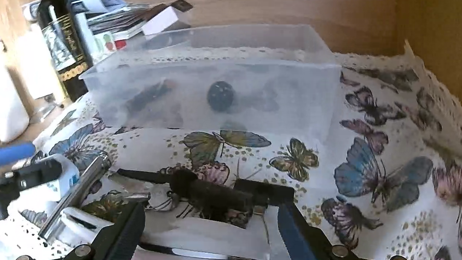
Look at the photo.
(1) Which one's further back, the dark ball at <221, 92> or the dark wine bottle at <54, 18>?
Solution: the dark wine bottle
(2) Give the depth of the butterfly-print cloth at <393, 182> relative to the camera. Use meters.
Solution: 0.13 m
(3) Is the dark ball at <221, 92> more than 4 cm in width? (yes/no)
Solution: no
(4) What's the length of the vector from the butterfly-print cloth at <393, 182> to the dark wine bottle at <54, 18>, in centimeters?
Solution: 49 cm
